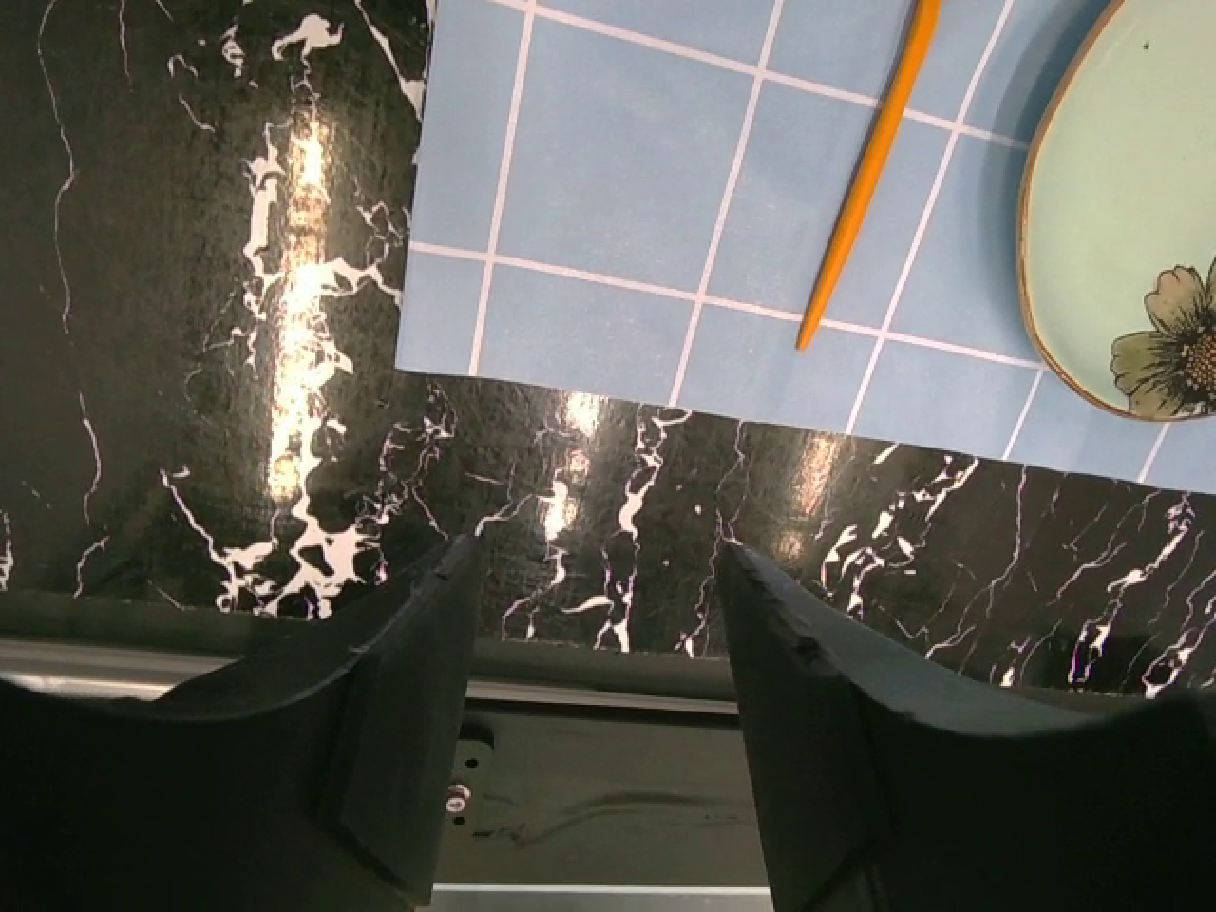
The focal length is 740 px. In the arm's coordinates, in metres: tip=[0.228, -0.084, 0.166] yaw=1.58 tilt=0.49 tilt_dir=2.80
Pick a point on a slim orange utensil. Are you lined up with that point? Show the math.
Slim orange utensil: pixel (825, 280)
Going straight down, the gripper lands at: (534, 353)
Error right in the image: about 0.116 m
Error up in the image: about 0.027 m
Image right, in the arm's axes = (cos(yaw), sin(yaw)) = (cos(1.58), sin(1.58)) = (-0.009, 1.000)
Image up, in the arm's axes = (-sin(yaw), cos(yaw)) = (-1.000, -0.009)
Move = error right * image right + error up * image up = 0.116 * (-0.009, 1.000) + 0.027 * (-1.000, -0.009) = (-0.028, 0.116) m
Goal = tip + move = (0.228, -0.084) + (-0.028, 0.116) = (0.200, 0.032) m
Length of the move = sqrt((-0.028)^2 + 0.116^2) = 0.119 m
Lined up (within 0.02 m)? 0.119 >= 0.02, so no
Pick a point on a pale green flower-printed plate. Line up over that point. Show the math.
Pale green flower-printed plate: pixel (1116, 242)
Going straight down, the gripper lands at: (534, 353)
Error right in the image: about 0.237 m
Error up in the image: about 0.042 m
Image right, in the arm's axes = (cos(yaw), sin(yaw)) = (cos(1.58), sin(1.58)) = (-0.009, 1.000)
Image up, in the arm's axes = (-sin(yaw), cos(yaw)) = (-1.000, -0.009)
Move = error right * image right + error up * image up = 0.237 * (-0.009, 1.000) + 0.042 * (-1.000, -0.009) = (-0.044, 0.237) m
Goal = tip + move = (0.228, -0.084) + (-0.044, 0.237) = (0.184, 0.153) m
Length of the move = sqrt((-0.044)^2 + 0.237^2) = 0.241 m
Lined up before the move (within 0.02 m)? 0.241 >= 0.02, so no
